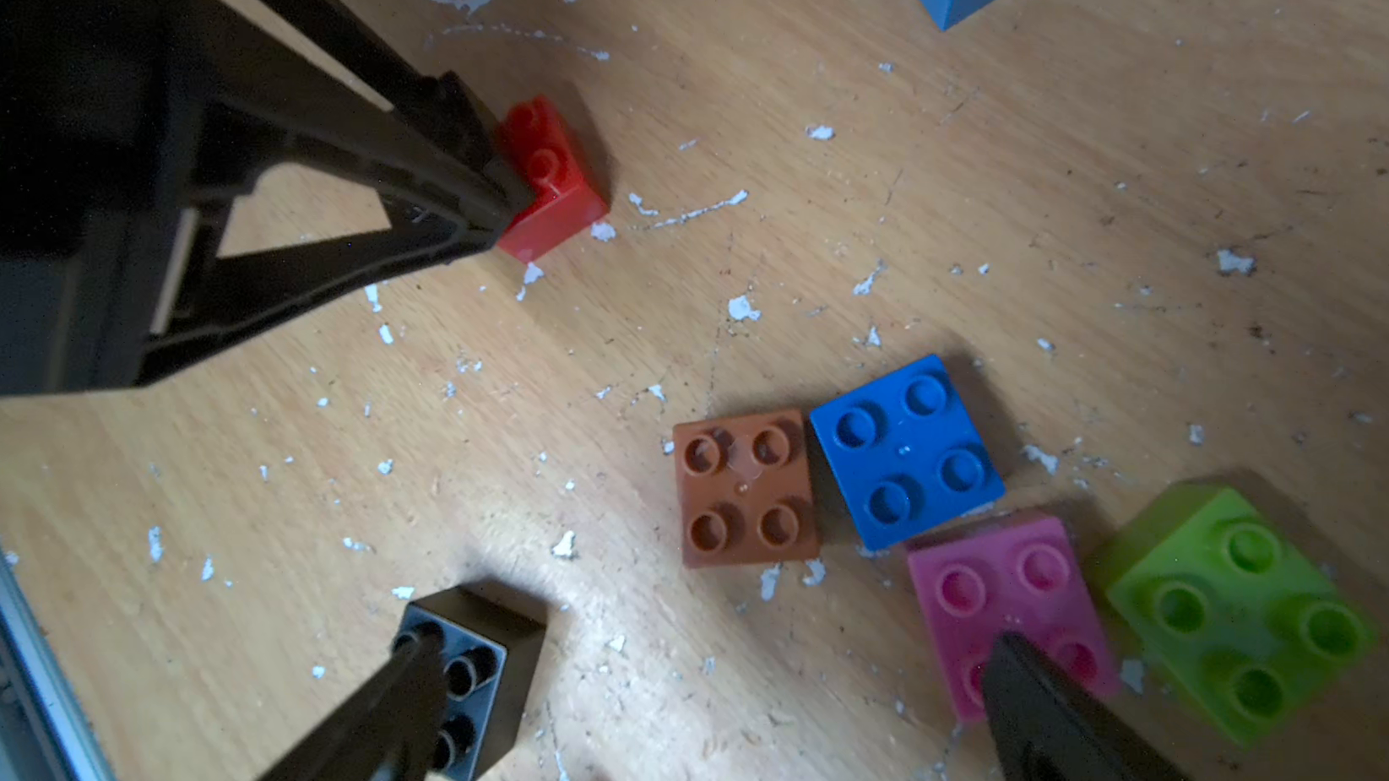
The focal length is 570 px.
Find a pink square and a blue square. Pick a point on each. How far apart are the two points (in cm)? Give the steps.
Pink square: pixel (1001, 580), depth ≈ 11.6 cm
Blue square: pixel (900, 440), depth ≈ 12.5 cm
Offset in the image plane ≈ 3.1 cm
Depth offset = 12.5 − 11.6 = 0.9 cm
Distance = √(offset in the image plane² + depth offset²) = √(3.1² + 0.9²) = 3.2 cm
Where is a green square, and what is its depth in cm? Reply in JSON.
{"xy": [1238, 615], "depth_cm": 10.7}
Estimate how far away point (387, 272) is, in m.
0.130
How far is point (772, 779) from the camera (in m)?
0.137
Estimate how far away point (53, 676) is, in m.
0.212
